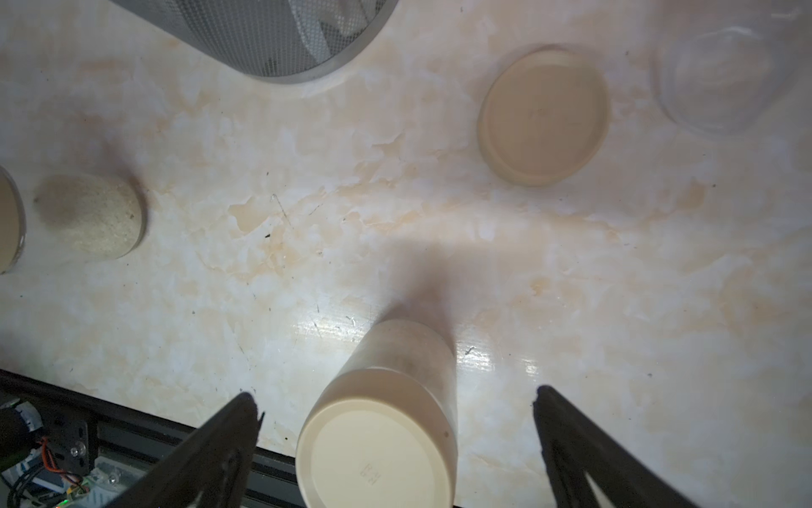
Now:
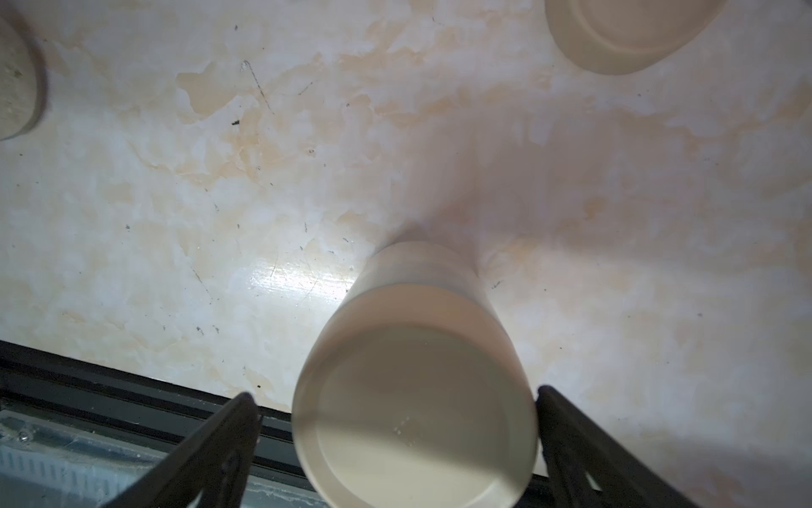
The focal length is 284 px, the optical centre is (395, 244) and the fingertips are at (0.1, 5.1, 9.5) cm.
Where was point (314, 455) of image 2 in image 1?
[311, 492]
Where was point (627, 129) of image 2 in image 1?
[556, 224]
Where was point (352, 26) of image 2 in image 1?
[344, 167]
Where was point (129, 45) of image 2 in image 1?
[199, 189]
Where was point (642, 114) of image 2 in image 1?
[565, 213]
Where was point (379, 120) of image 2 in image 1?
[367, 228]
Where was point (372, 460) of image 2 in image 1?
[347, 493]
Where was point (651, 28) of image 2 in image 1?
[552, 160]
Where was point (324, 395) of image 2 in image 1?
[315, 448]
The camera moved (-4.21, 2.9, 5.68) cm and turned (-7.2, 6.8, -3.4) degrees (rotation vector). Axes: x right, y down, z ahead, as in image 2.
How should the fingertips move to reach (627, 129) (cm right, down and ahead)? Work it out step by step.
Same point in image 1: (556, 224)
Lens distortion: small
Corrected for the turn = (556, 224) rotated by (7.2, -6.8, 3.4) degrees = (518, 198)
Disparity in x = 518 - 627 = -109 px
Pixels from centre = 518 - 395 = 123 px
Depth = (focal length × move right - pixels from centre × move ahead) / disparity = (284 × (-4.21) - 123 × 5.68) / (-109) = (-1195.64 - 698.64) / (-109) = -1894.28 / (-109) = 17.4 cm
Right of the camera ≈ 14.2 cm
Down from the camera ≈ -6.6 cm
Offset = (right, down, depth) - fingertips = (14.2, -6.6, 17.4) - (0.1, 5.1, 9.5) = (14.1, -11.7, 7.9) cm
If I closed now, would that point be between the fingertips? no
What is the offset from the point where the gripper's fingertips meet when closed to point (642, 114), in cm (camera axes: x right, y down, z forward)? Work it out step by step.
Same point in image 1: (565, 213)
Lens distortion: small
Corrected for the turn = (565, 213) rotated by (7.2, -6.8, 3.4) degrees = (527, 188)
Disparity in x = 527 - 642 = -115 px
Pixels from centre = 527 - 395 = 132 px
Depth = (focal length × move right - pixels from centre × move ahead) / disparity = (284 × (-4.21) - 132 × 5.68) / (-115) = (-1195.64 - 749.76) / (-115) = -1945.4 / (-115) = 16.9 cm
Right of the camera ≈ 14.7 cm
Down from the camera ≈ -7.2 cm
Offset = (right, down, depth) - fingertips = (14.7, -7.2, 16.9) - (0.1, 5.1, 9.5) = (14.6, -12.3, 7.4) cm
If I closed now, would that point be between the fingertips? no
